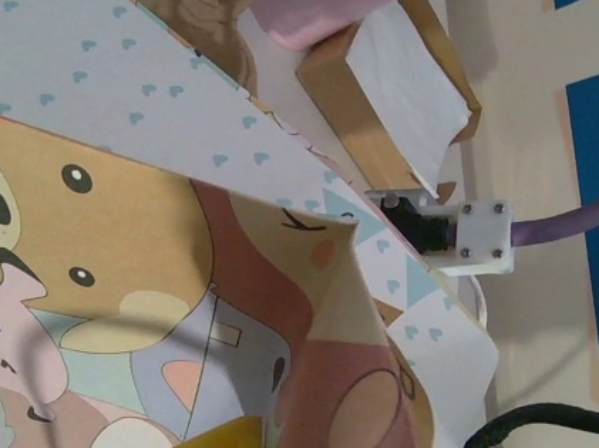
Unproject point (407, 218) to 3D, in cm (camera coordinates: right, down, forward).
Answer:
(3.5, -0.2, 18.8)

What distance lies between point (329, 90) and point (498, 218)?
1.331 feet

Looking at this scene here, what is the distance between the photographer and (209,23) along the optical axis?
393 millimetres

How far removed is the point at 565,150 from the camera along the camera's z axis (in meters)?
0.766

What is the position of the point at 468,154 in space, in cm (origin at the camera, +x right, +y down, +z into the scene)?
(24.7, -10.2, 84.4)

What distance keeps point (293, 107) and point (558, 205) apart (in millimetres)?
414

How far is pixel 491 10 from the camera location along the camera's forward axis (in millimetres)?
869

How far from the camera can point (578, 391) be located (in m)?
0.712

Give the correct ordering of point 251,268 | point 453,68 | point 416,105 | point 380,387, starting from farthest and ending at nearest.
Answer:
point 453,68 > point 416,105 > point 251,268 > point 380,387

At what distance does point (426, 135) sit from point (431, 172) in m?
0.050

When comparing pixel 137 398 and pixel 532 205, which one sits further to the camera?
pixel 532 205

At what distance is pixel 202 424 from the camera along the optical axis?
12.5 centimetres

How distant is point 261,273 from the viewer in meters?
0.102

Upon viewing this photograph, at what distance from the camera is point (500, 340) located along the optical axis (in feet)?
2.581

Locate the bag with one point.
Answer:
(16, 228)

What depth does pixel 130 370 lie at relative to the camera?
125 millimetres

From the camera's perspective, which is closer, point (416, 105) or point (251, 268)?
point (251, 268)

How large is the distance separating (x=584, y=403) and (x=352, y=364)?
0.755 metres
